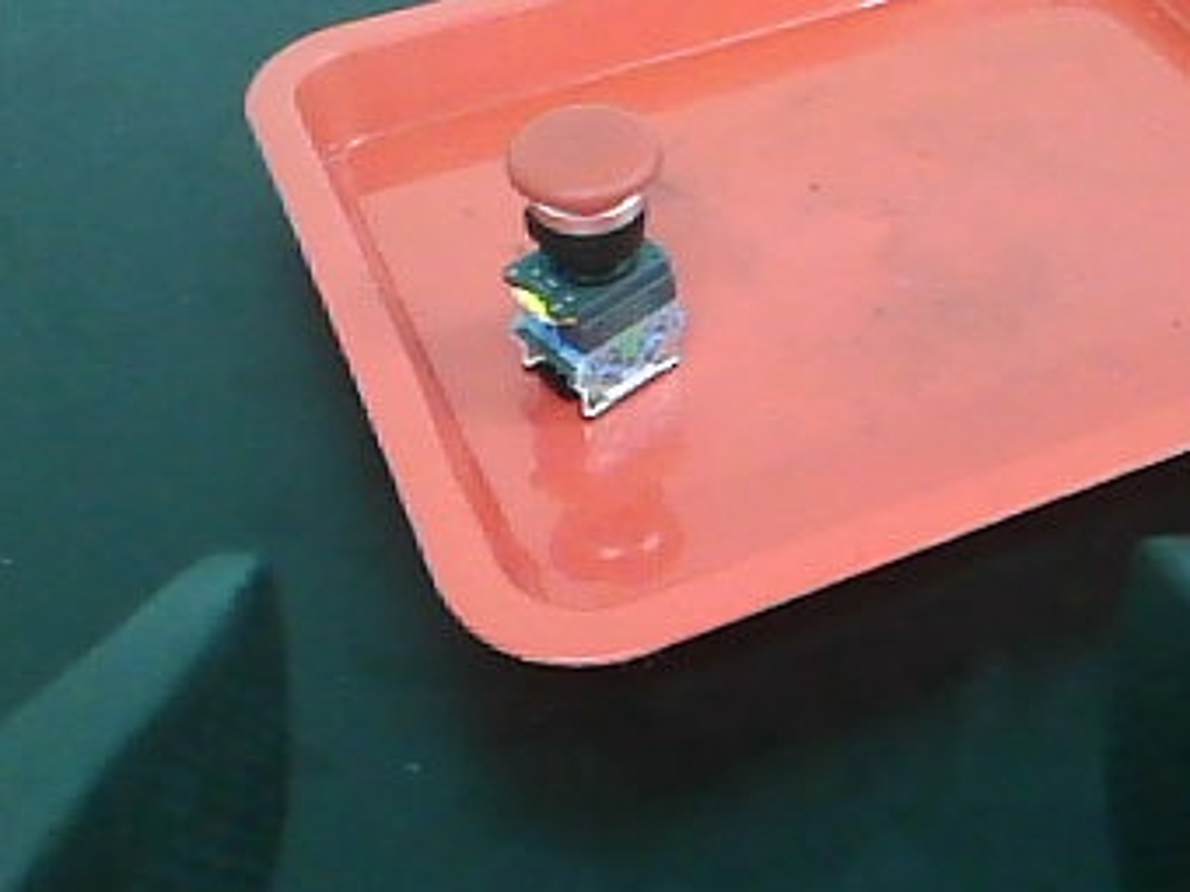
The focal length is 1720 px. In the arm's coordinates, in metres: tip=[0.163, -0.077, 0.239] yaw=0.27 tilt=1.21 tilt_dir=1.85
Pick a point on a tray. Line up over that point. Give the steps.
Tray: pixel (1048, 194)
Spot straight below the gripper: below the image
Offset right in the image ≈ 0.105 m
Offset up in the image ≈ 0.324 m
Image right, in the arm's axes = (cos(yaw), sin(yaw)) = (cos(0.27), sin(0.27)) = (0.964, 0.267)
Image up, in the arm's axes = (-sin(yaw), cos(yaw)) = (-0.267, 0.964)
Move = offset right · image right + offset up · image up = 0.105 · (0.964, 0.267) + 0.324 · (-0.267, 0.964) = (0.015, 0.340) m
New position = tip + move = (0.163, -0.077) + (0.015, 0.340) = (0.178, 0.263) m
Distance to move = √(0.015² + 0.340²) = 0.340 m
Lined up already (within 0.02 m)? 0.340 ≥ 0.02, so no
